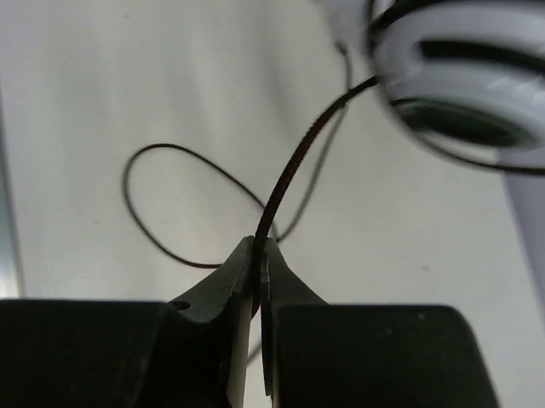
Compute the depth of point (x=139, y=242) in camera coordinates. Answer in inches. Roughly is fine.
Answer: Roughly 14 in from the viewpoint.
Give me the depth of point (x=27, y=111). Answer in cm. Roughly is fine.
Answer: Somewhere near 34 cm.
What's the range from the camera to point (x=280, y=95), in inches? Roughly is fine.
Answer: Maybe 17 in.
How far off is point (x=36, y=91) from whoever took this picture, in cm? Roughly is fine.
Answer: Looks like 34 cm.
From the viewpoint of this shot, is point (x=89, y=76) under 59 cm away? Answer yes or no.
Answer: Yes
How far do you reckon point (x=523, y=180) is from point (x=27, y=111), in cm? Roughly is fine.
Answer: It's about 71 cm.
